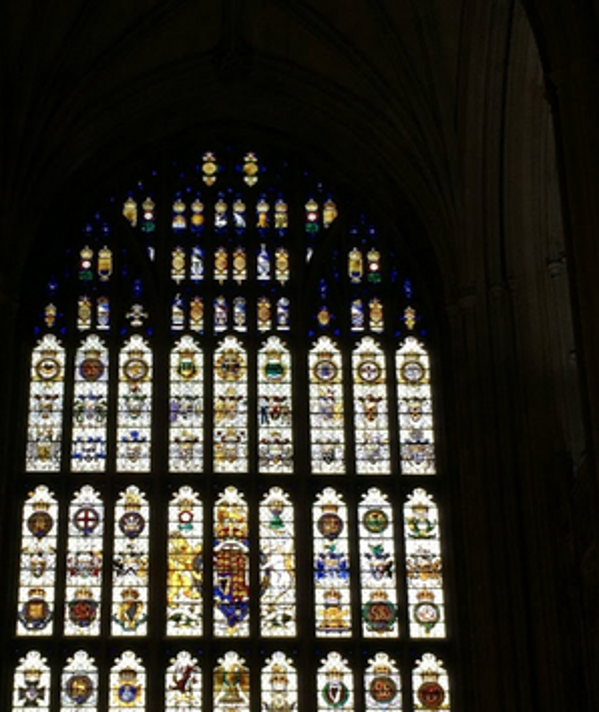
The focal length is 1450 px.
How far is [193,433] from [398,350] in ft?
9.57

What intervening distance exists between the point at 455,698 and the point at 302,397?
428 cm

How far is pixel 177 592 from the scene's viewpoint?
17108 millimetres

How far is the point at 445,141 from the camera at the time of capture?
18633 mm

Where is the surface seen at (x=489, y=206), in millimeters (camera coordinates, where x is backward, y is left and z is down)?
(-18202, -2317, -1821)

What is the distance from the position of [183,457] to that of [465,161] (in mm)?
5060

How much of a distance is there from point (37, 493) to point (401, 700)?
5.07m

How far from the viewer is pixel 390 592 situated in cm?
1736

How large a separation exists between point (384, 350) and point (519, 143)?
3122 millimetres

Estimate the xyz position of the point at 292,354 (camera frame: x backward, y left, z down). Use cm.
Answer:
(-1883, 9, -1)

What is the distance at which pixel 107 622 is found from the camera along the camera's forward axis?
55.1 feet

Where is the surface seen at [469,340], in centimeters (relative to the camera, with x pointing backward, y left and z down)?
(-1809, -208, -18)

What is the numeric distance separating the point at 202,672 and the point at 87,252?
19.8ft

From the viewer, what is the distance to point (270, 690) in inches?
653

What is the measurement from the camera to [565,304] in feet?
58.4

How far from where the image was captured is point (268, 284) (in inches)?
762

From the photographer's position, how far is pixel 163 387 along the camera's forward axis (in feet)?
60.5

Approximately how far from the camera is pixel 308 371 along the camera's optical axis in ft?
61.6
